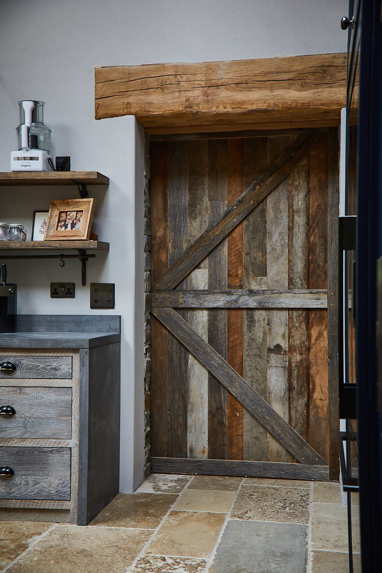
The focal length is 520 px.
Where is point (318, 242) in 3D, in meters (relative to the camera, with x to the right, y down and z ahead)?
(0.74, -0.26, 2.98)

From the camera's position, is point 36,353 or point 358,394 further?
point 36,353

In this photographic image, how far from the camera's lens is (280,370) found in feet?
9.98

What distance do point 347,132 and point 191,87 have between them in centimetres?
122

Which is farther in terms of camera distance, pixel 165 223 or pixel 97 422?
pixel 165 223

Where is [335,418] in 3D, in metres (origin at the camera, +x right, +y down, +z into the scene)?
(0.82, 0.74, 2.91)

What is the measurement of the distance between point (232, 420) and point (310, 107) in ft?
5.97

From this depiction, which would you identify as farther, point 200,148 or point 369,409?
point 200,148

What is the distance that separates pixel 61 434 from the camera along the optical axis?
93.4 inches

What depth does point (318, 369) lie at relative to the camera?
2.99 m

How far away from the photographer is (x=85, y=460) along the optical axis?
2332 mm

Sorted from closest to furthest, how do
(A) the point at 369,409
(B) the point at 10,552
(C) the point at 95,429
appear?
(A) the point at 369,409 → (B) the point at 10,552 → (C) the point at 95,429

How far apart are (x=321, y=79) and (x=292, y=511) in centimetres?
218

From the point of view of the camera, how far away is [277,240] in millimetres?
3043

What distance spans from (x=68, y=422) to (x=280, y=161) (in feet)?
6.11

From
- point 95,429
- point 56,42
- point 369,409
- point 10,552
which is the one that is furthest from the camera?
point 56,42

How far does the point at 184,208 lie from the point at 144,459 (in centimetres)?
151

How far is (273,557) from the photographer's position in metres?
2.04

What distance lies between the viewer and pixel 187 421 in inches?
123

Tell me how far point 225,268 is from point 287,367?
691 mm

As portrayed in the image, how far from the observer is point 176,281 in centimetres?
313

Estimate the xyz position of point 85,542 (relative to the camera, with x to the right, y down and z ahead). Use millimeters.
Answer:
(-444, 1073, 2158)

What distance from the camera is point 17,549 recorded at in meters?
2.10
